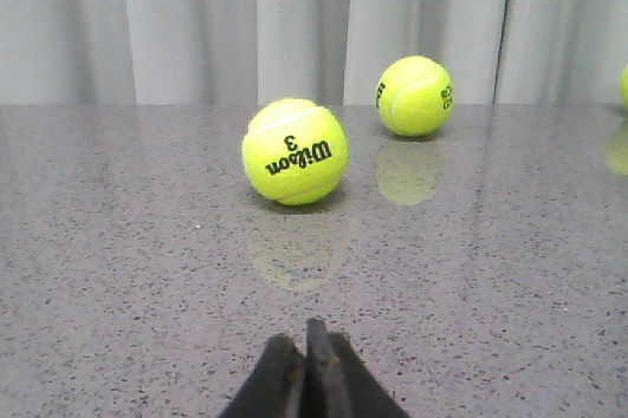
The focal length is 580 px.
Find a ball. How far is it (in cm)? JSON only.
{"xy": [295, 151], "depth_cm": 35.1}
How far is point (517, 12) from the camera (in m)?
0.59
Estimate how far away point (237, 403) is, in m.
0.09
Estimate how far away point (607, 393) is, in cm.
21.7
